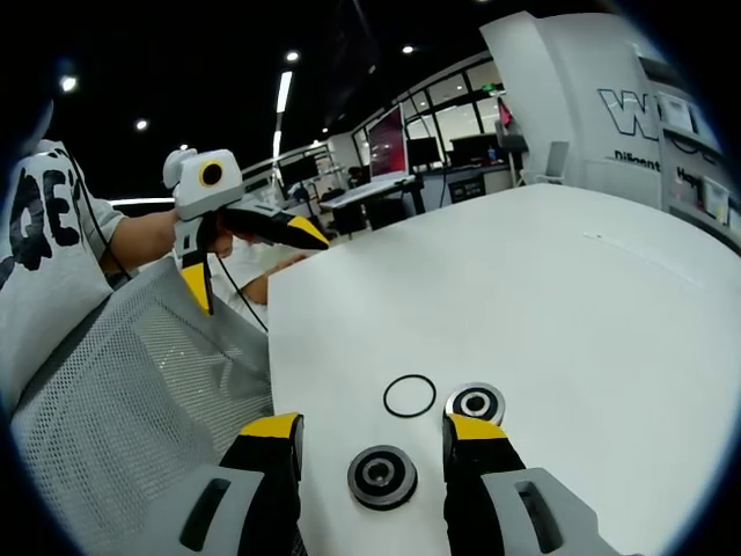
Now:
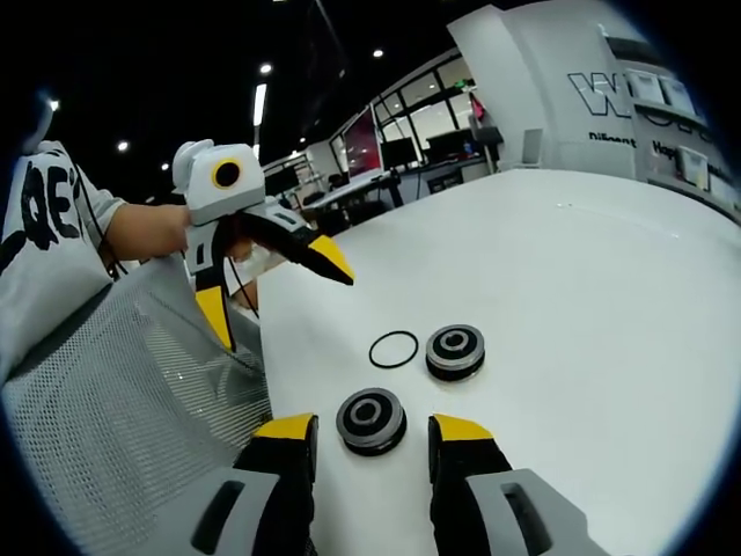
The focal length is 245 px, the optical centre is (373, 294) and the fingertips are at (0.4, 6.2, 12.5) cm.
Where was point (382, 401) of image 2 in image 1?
[395, 461]
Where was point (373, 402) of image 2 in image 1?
[386, 462]
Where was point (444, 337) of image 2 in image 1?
[464, 399]
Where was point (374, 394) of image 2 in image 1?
[386, 452]
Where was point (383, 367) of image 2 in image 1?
[397, 415]
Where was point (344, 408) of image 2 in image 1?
[356, 463]
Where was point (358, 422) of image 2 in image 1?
[370, 482]
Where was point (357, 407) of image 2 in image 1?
[369, 465]
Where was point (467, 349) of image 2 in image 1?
[486, 413]
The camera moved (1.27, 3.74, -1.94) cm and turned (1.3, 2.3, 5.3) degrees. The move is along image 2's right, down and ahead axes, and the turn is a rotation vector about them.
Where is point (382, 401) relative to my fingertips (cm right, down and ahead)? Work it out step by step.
In image 1: (395, 461)
Lens distortion: too large to triangulate
Depth ≈ 14.0 cm
Right of the camera ≈ 0.6 cm
Down from the camera ≈ 6.5 cm
From the fingertips = (right, down, depth) - fingertips = (0.6, 6.5, 14.0) - (0.4, 6.2, 12.5) = (0.2, 0.3, 1.5) cm
Between the fingers? maybe
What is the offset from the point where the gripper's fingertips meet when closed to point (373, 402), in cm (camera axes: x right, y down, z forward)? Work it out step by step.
In image 1: (386, 462)
Lens distortion: too large to triangulate
Depth ≈ 14.1 cm
Right of the camera ≈ 0.0 cm
Down from the camera ≈ 6.6 cm
From the fingertips = (right, down, depth) - fingertips = (0.0, 6.6, 14.1) - (0.4, 6.2, 12.5) = (-0.4, 0.4, 1.6) cm
Between the fingers? no
